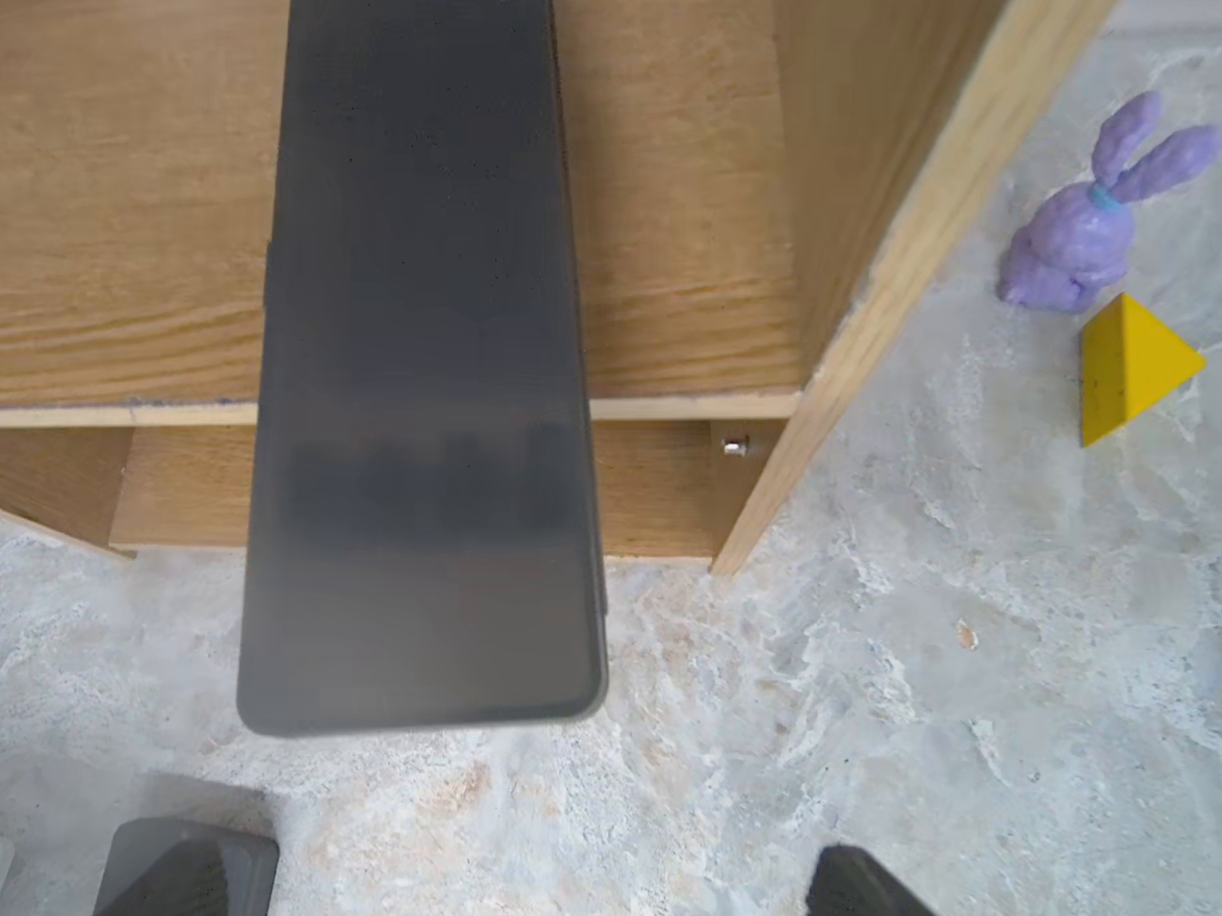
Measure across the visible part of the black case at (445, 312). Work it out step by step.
True span ≈ 7.2 cm
Edges: (266, 323), (578, 304)
Apparent span = √((578 - 266)² + (323 - 304)²) = 313 px
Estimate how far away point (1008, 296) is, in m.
0.33
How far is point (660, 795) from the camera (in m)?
0.29
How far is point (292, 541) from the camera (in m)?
0.14
